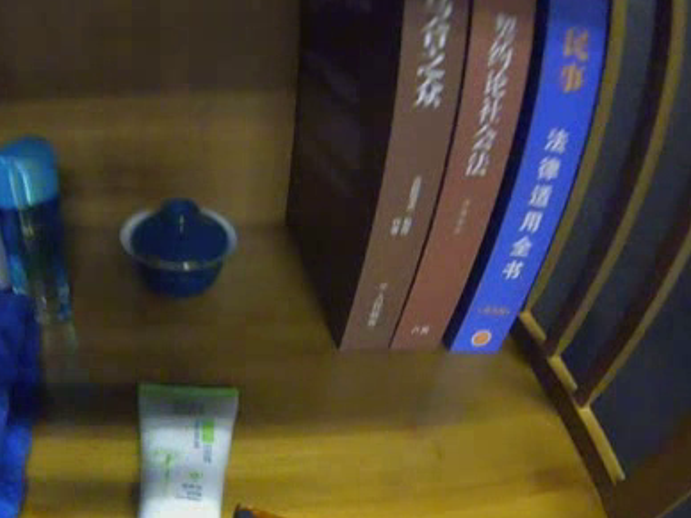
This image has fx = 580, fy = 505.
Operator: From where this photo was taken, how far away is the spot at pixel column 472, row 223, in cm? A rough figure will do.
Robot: 34 cm
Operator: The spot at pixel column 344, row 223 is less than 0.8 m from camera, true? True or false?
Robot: true
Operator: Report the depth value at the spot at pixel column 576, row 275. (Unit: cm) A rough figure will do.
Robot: 39 cm
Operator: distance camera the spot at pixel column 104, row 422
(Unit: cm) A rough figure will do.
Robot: 29 cm
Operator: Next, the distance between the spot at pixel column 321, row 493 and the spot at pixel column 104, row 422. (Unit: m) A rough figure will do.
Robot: 0.13 m
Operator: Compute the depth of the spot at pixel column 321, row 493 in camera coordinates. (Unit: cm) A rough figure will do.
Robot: 29 cm
